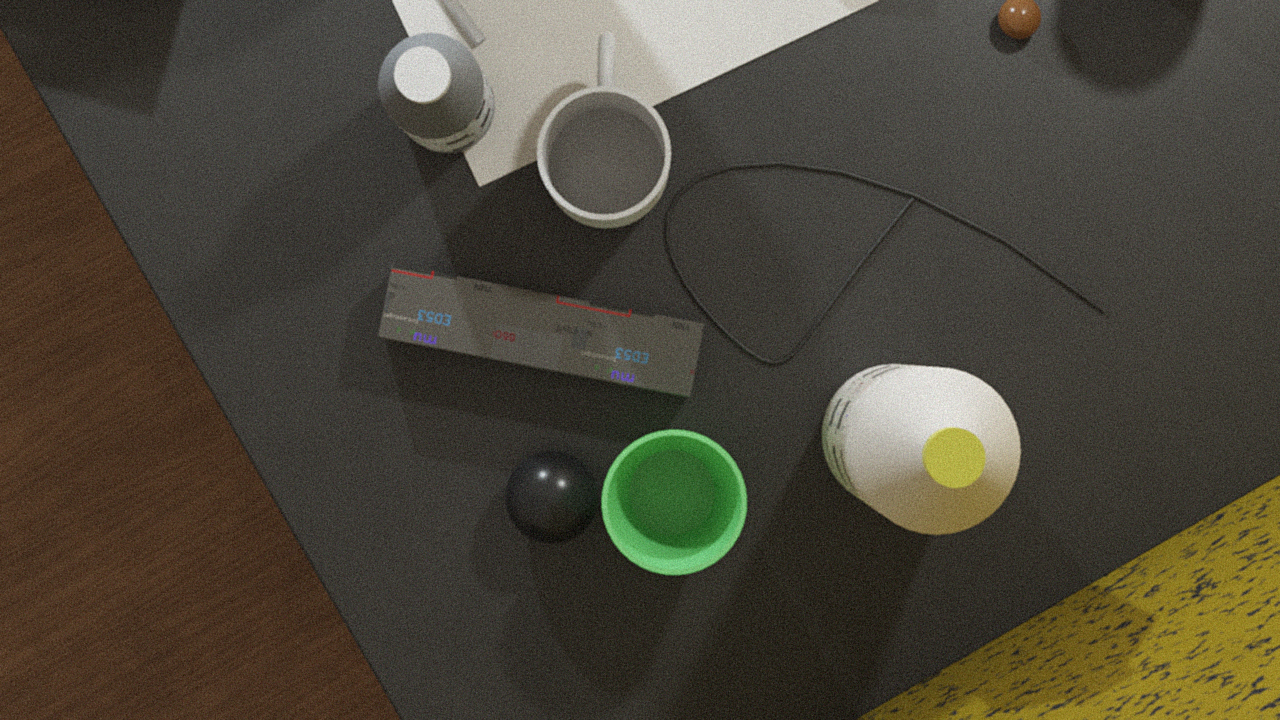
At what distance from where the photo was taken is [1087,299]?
5.130 ft

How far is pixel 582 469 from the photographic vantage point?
5.011 ft

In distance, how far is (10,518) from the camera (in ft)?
7.276

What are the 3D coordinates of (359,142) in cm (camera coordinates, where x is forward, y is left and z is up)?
(156.6, 17.3, 13.5)

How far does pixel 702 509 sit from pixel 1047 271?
0.259 meters

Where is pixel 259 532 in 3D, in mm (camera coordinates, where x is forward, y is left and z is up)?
(2218, 333, -151)

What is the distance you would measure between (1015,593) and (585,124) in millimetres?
393

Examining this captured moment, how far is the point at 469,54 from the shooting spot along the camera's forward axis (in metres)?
1.434

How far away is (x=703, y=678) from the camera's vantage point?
156.8 cm

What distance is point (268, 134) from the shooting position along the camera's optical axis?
1566 millimetres

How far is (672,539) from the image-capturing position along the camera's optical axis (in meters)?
1.549

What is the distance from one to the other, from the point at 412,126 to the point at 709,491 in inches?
11.97

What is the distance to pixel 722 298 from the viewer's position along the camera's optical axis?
1.567 meters

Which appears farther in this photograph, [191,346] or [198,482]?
[198,482]

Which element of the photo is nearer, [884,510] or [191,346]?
[884,510]

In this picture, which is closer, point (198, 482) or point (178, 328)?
point (178, 328)

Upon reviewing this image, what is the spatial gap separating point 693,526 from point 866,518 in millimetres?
107
